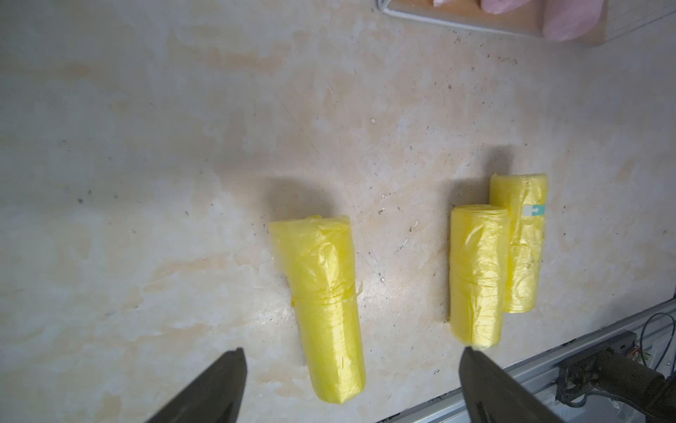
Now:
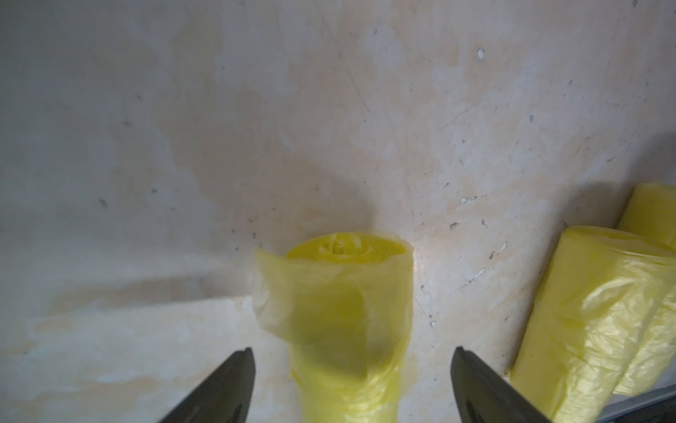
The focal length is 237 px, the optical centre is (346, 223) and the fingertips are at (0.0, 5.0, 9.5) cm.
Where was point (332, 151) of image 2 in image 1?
[303, 176]
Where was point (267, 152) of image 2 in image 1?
[268, 179]
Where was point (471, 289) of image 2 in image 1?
[403, 253]
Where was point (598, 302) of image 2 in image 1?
[471, 244]
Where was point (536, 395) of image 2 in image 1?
[463, 322]
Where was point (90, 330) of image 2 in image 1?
[173, 290]
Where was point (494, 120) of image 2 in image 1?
[389, 151]
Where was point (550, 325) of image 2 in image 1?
[455, 269]
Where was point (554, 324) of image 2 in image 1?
[457, 267]
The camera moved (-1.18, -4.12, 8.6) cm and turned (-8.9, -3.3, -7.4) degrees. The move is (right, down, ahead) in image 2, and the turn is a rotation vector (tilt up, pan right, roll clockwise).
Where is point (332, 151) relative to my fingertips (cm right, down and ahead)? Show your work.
Same point in image 1: (303, 176)
Lens distortion: small, but non-square pixels can throw off triangulation
Depth ≈ 10.4 cm
Right of the camera ≈ -0.6 cm
Down from the camera ≈ -3.0 cm
From the fingertips = (right, down, depth) − fingertips = (-0.6, -3.0, 10.4) − (0.0, 5.0, 9.5) = (-0.6, -8.0, 0.9) cm
Between the fingers? no
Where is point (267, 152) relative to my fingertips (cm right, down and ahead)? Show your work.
Same point in image 1: (268, 179)
Lens distortion: small, but non-square pixels can throw off triangulation
Depth ≈ 9.7 cm
Right of the camera ≈ -3.2 cm
Down from the camera ≈ -2.7 cm
From the fingertips = (right, down, depth) − fingertips = (-3.2, -2.7, 9.7) − (0.0, 5.0, 9.5) = (-3.2, -7.7, 0.2) cm
Between the fingers? no
